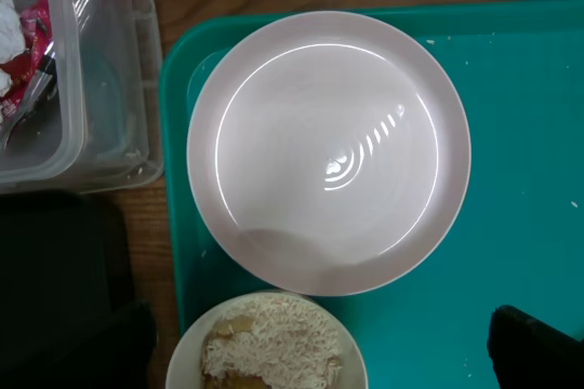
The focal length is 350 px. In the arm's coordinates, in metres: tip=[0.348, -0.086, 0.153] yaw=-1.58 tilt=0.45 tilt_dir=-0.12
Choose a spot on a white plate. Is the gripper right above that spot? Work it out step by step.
White plate: at (330, 146)
Going straight down, the gripper lands at: (309, 242)
Offset right in the picture ≈ 0.014 m
Offset up in the picture ≈ 0.068 m
Picture right, in the arm's axes = (cos(yaw), sin(yaw)) = (cos(-1.58), sin(-1.58)) = (-0.009, -1.000)
Picture up, in the arm's axes = (-sin(yaw), cos(yaw)) = (1.000, -0.009)
Move = offset right * picture right + offset up * picture up = 0.014 * (-0.009, -1.000) + 0.068 * (1.000, -0.009) = (0.068, -0.015) m
New position = tip + move = (0.348, -0.086) + (0.068, -0.015) = (0.416, -0.101) m
Distance to move = sqrt(0.068^2 + (-0.015)^2) = 0.070 m
Lined up (within 0.02 m)? 0.070 >= 0.02, so no
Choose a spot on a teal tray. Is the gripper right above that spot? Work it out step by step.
Teal tray: at (561, 82)
Going straight down, the gripper lands at: (309, 242)
Offset right in the picture ≈ 0.186 m
Offset up in the picture ≈ 0.120 m
Picture right, in the arm's axes = (cos(yaw), sin(yaw)) = (cos(-1.58), sin(-1.58)) = (-0.009, -1.000)
Picture up, in the arm's axes = (-sin(yaw), cos(yaw)) = (1.000, -0.009)
Move = offset right * picture right + offset up * picture up = 0.186 * (-0.009, -1.000) + 0.120 * (1.000, -0.009) = (0.118, -0.187) m
New position = tip + move = (0.348, -0.086) + (0.118, -0.187) = (0.466, -0.273) m
Distance to move = sqrt(0.118^2 + (-0.187)^2) = 0.221 m
Lined up (within 0.02 m)? 0.221 >= 0.02, so no
